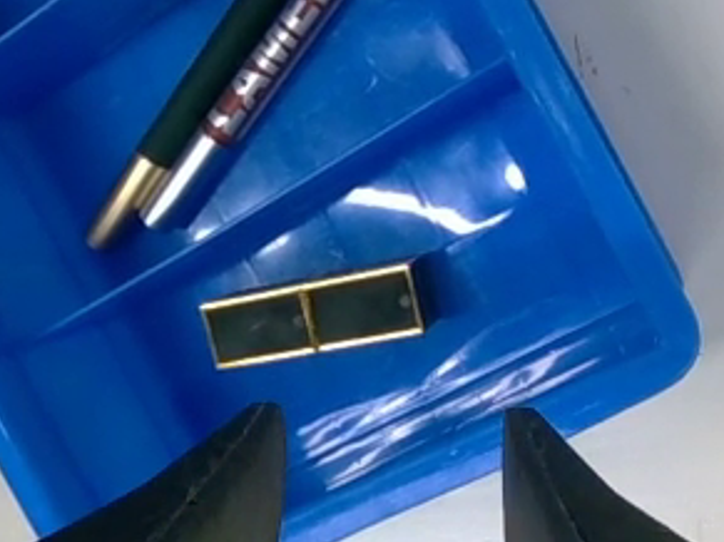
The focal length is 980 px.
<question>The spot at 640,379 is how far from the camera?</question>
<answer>approx. 0.231 metres</answer>
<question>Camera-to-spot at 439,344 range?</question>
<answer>approx. 0.328 metres</answer>
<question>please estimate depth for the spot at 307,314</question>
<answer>approx. 0.319 metres</answer>
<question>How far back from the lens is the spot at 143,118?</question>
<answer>approx. 0.348 metres</answer>
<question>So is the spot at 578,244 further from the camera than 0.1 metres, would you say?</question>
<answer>yes</answer>
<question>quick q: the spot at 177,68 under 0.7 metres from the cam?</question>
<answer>yes</answer>
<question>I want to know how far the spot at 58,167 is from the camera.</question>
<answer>approx. 0.359 metres</answer>
